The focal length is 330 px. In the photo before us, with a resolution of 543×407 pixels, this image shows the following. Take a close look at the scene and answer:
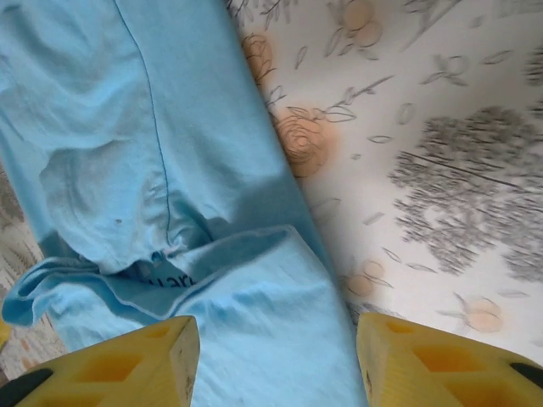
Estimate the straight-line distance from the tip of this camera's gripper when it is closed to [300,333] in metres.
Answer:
0.061

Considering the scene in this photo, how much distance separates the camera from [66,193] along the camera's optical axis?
0.205 meters

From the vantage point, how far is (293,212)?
145mm

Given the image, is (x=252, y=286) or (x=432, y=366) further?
(x=252, y=286)

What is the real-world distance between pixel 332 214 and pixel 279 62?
0.215ft

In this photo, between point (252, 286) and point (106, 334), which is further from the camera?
point (106, 334)

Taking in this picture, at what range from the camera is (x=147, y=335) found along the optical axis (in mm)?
78

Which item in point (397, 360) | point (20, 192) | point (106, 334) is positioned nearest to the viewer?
point (397, 360)

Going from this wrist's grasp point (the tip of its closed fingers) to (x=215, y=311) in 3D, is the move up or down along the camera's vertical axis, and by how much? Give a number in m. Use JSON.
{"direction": "down", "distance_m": 0.022}

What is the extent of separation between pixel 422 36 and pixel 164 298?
17.9 centimetres

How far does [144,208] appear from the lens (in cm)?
18.4

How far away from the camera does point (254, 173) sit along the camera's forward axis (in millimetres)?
153

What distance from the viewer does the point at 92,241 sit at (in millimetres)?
205

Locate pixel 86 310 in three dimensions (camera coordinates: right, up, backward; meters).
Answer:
(-0.144, -0.082, -0.250)

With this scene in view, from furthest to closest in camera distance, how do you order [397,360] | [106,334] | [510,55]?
[106,334], [510,55], [397,360]

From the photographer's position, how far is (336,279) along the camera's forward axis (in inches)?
5.99

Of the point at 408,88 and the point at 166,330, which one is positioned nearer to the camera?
the point at 166,330

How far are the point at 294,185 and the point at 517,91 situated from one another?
8.2 centimetres

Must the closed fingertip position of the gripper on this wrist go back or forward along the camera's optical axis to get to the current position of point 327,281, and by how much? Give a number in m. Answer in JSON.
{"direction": "forward", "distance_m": 0.040}

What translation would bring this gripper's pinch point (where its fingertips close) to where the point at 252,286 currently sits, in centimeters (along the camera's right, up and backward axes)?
(-1.1, -0.2, -5.7)

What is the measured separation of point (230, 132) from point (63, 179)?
128 millimetres

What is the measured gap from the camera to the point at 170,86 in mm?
161

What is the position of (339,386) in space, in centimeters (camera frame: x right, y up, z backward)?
(3.0, -8.5, -15.2)

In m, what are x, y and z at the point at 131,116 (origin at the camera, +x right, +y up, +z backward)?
(-0.077, 0.047, -0.180)

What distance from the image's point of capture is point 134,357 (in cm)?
7.0

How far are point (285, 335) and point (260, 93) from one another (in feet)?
0.358

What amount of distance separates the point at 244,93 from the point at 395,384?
118 mm
